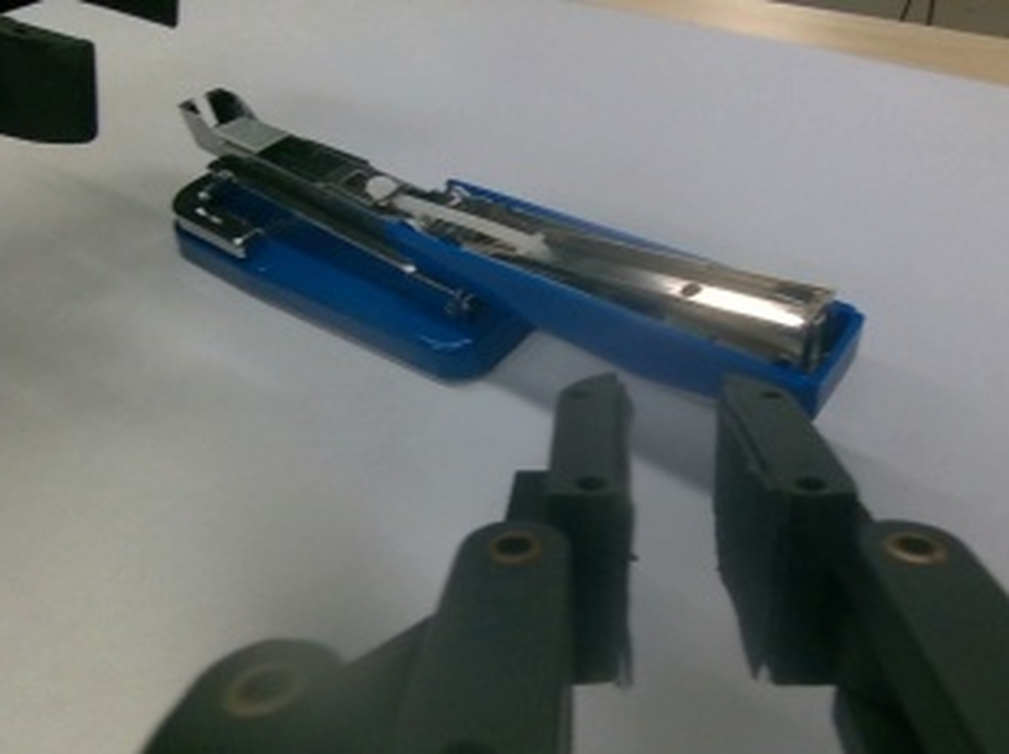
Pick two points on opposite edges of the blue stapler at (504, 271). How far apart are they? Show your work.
Actual size ~ 4.5 cm
Edges: (470, 378), (527, 204)
Apparent size = sqrt((527 - 470)**2 + (378 - 204)**2) = 183 px
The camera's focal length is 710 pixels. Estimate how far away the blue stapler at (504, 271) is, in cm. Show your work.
Distance from the camera = focal length * actual size / apparent size = 710 * 4.5 / 183 = 17.5 cm
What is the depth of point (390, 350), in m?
0.186
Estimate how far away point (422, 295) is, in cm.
18.2
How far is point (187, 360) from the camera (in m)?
0.194
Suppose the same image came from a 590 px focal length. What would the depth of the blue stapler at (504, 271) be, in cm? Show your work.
Distance from the camera = focal length * actual size / apparent size = 590 * 4.5 / 183 = 14.5 cm
